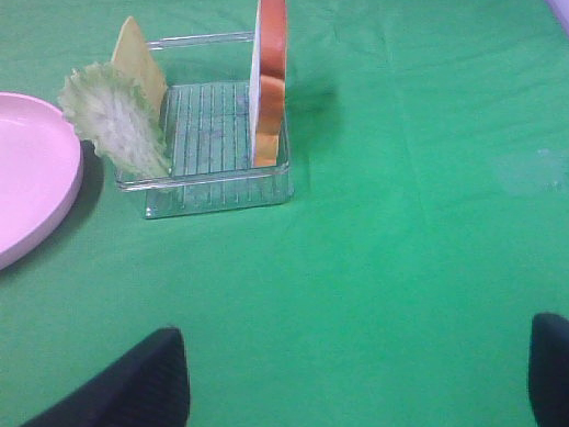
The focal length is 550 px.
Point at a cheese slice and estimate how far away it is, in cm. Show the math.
Location: (133, 59)
Opposite edges: (119, 32), (160, 111)
Span in pixels = √((160 − 119)² + (111 − 32)²) = 89 px
Physical span ≈ 8.2 cm
Depth = focal length × physical span / span in pixels = 550 × 8.2 / 89 = 50.7 cm
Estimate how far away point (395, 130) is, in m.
0.516
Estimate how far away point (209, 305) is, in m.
0.399
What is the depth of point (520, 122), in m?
0.522
